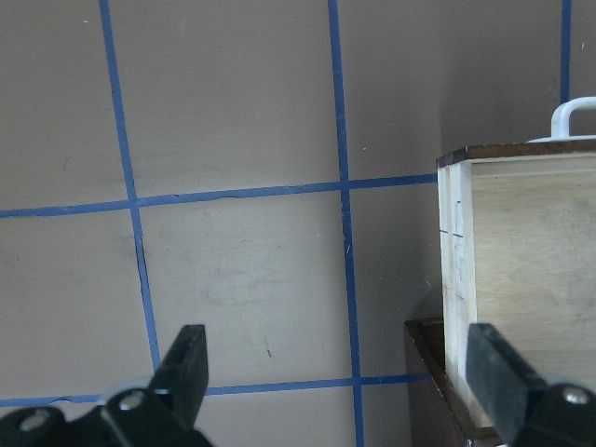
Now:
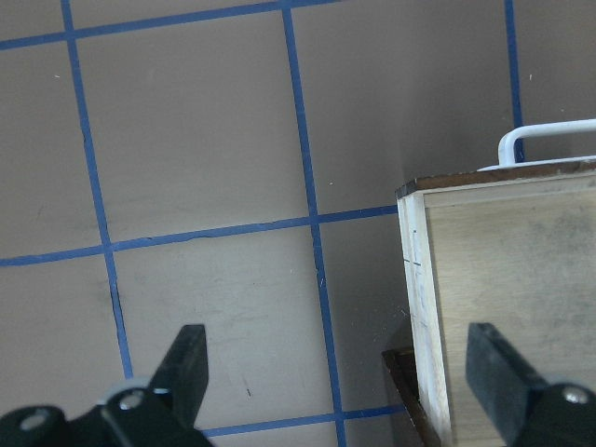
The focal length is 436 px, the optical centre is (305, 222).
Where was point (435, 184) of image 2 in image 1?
[486, 154]
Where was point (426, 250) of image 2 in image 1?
[470, 222]
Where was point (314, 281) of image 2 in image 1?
[340, 247]
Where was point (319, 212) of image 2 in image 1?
[350, 178]
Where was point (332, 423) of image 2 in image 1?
[350, 387]
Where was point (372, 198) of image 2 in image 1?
[405, 166]
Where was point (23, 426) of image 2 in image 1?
on the gripper
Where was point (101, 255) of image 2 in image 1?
[127, 210]
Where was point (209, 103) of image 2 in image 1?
[242, 58]
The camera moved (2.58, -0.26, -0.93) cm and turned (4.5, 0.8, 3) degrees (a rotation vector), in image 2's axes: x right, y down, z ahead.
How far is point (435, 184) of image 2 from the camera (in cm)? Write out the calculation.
In image 1: (486, 154)
Lens distortion: small
Corrected for the turn = (486, 154) rotated by (-4.5, -0.8, -3) degrees = (474, 180)
Parallax in x = 474 - 435 = 39 px
Pixels from centre = 474 - 305 = 169 px
Depth = (focal length · move right - pixels from centre · move ahead) / parallax = (436 · 2.58 - 169 · (-0.93)) / 39 = (1124.88 - (-157.17)) / 39 = 1282.05 / 39 = 32.9 cm
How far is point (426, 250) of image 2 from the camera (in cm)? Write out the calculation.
In image 1: (470, 222)
Lens distortion: small
Corrected for the turn = (470, 222) rotated by (-4.5, -0.8, -3) degrees = (464, 248)
Parallax in x = 464 - 426 = 38 px
Pixels from centre = 464 - 305 = 159 px
Depth = (focal length · move right - pixels from centre · move ahead) / parallax = (436 · 2.58 - 159 · (-0.93)) / 38 = (1124.88 - (-147.87)) / 38 = 1272.75 / 38 = 33.5 cm
